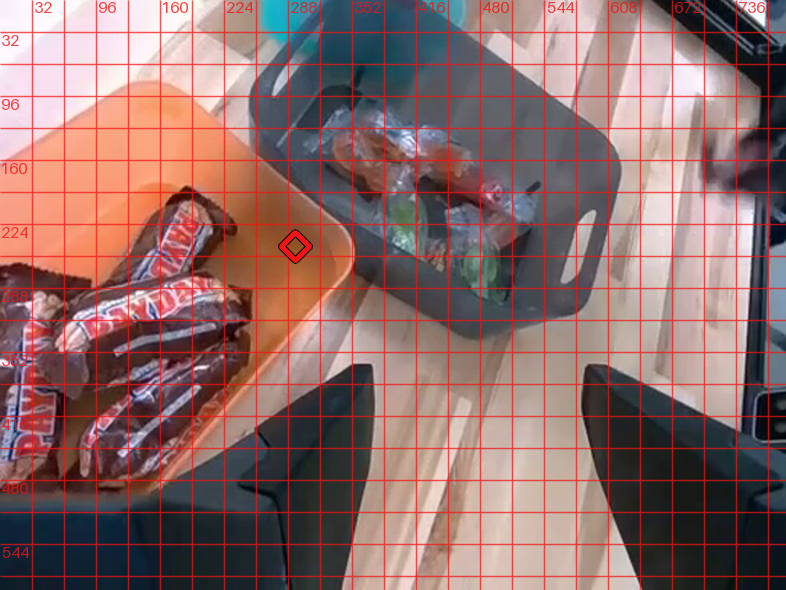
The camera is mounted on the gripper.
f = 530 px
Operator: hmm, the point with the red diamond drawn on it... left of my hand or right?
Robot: left
